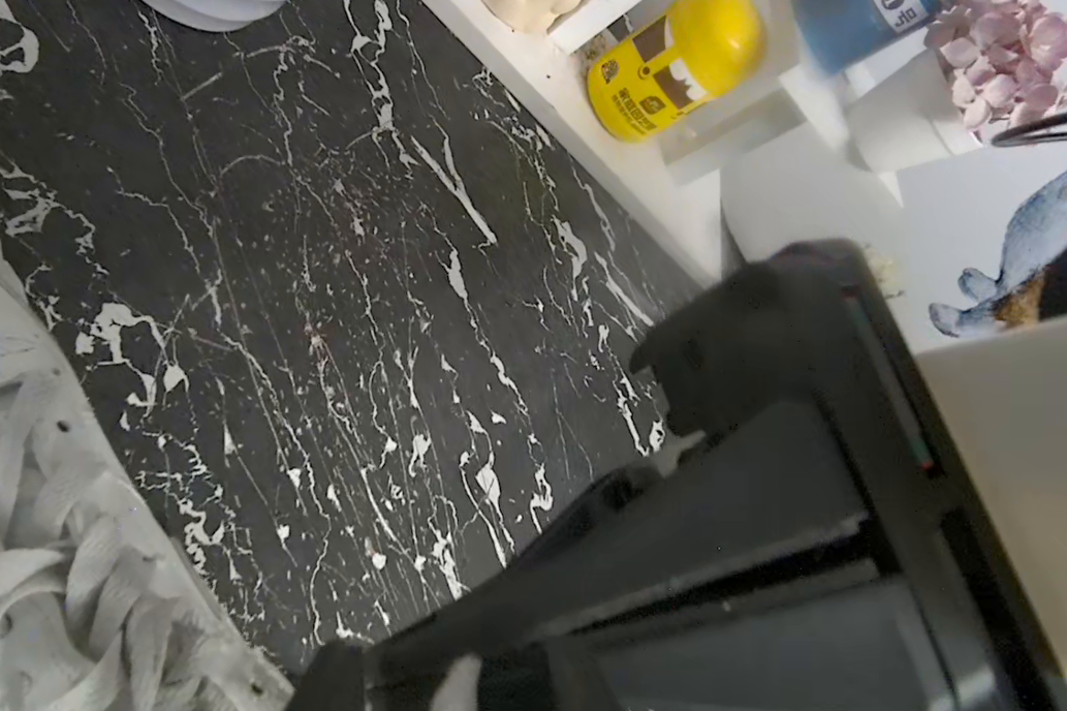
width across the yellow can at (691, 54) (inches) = 2.6
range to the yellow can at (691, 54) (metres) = 0.485
